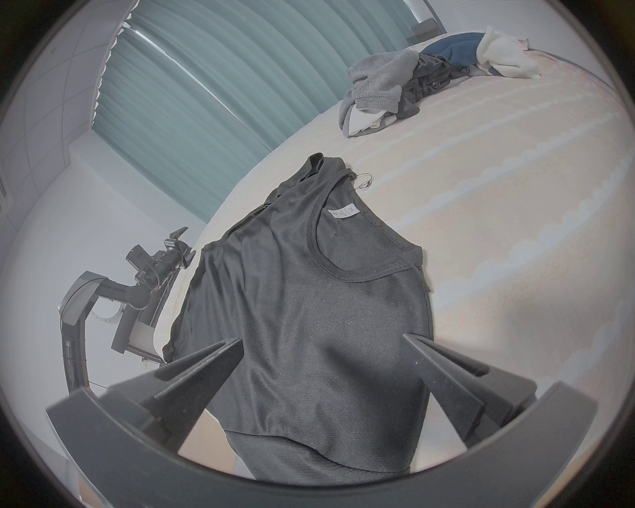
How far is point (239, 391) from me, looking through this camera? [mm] That's 137 mm.
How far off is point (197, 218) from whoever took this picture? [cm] 225.4 cm or so.
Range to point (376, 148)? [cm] Maybe 23.6 cm.
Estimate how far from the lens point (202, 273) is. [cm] Point (202, 273) sits about 41.7 cm away.
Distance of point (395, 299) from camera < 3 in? No.
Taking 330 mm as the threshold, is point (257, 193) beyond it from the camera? Yes.
